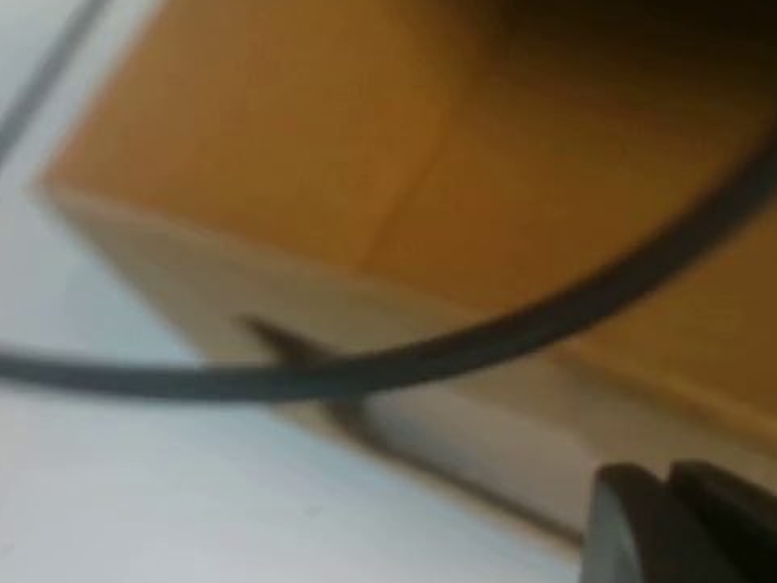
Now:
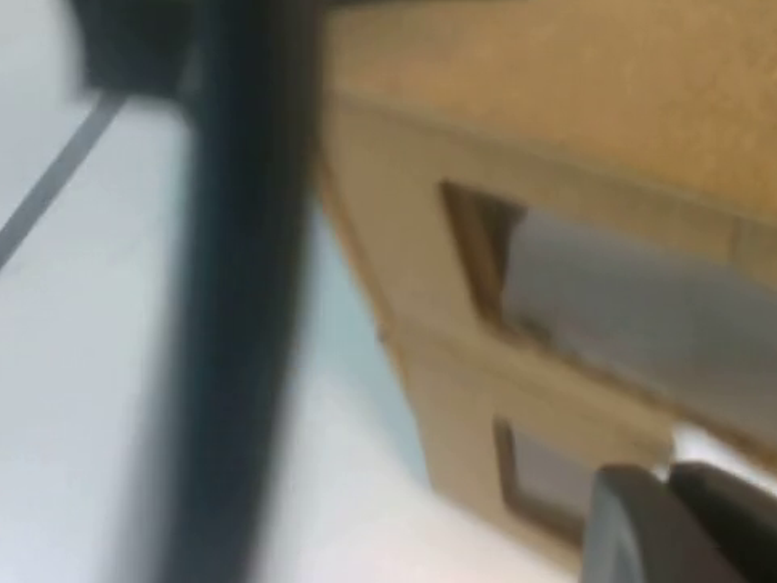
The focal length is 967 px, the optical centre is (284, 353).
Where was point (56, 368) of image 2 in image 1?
[49, 310]
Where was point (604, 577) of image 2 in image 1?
on the gripper
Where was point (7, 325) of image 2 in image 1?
out of view
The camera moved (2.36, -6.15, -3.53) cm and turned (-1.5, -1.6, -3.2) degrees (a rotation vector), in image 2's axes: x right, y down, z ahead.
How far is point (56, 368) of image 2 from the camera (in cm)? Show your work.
Same point in image 1: (49, 310)
Lens distortion: small
Corrected for the turn = (49, 310) rotated by (1.5, 1.6, 3.2) degrees = (80, 273)
Shift in y = 273 − 368 = -95 px
Pixels from centre = 273 − 353 = -80 px
Depth = (focal length × move down − pixels from centre × move ahead) / shift = (967 × (-6.15) − (-80) × (-3.53)) / (-95) = (-5947.05 − 282.4) / (-95) = -6229.45 / (-95) = 65.6 cm
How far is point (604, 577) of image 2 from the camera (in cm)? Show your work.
Same point in image 1: it moves with the camera, so can't triangulate
Estimated depth ≈ 10.7 cm
